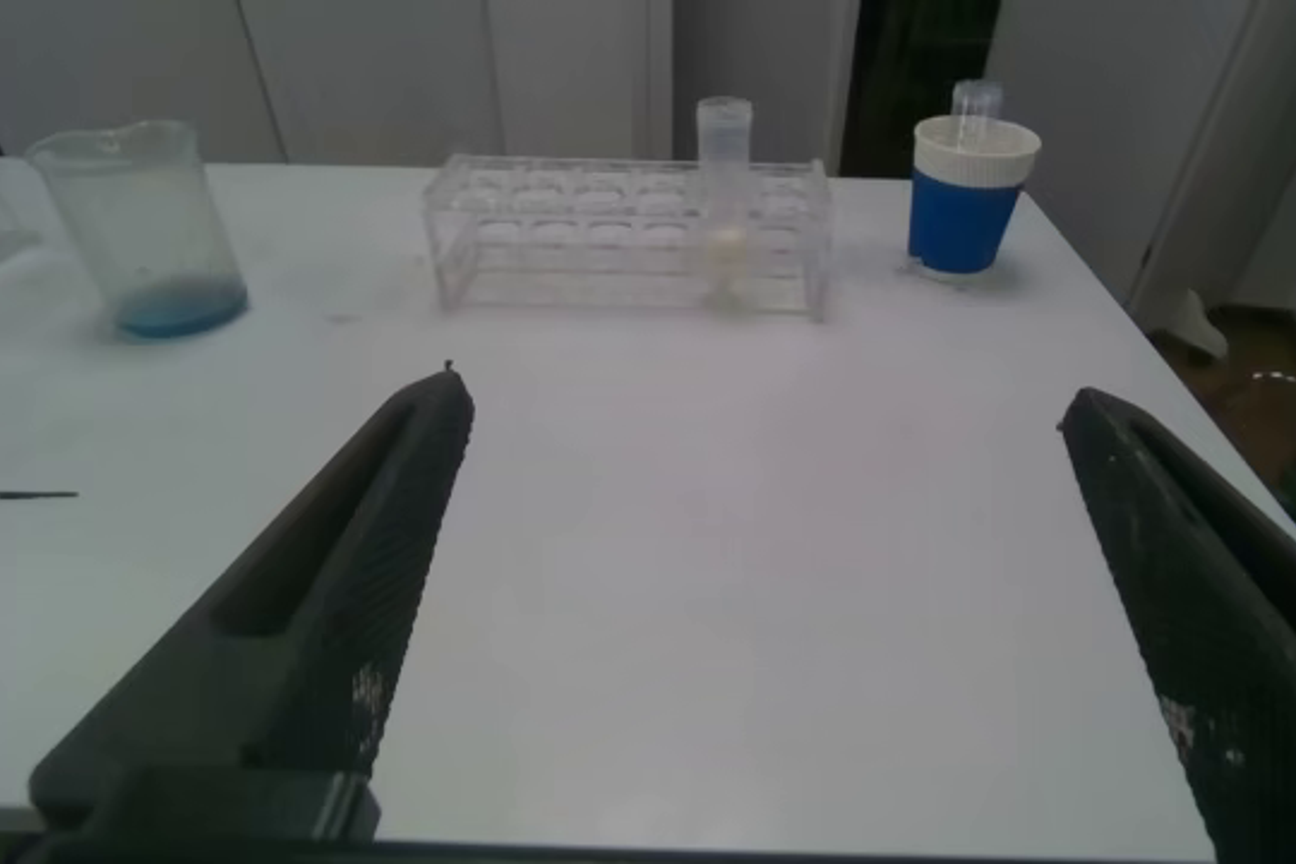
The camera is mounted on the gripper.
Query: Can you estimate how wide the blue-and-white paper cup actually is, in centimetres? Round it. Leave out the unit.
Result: 6
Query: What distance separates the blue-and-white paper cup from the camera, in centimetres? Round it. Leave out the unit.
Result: 48
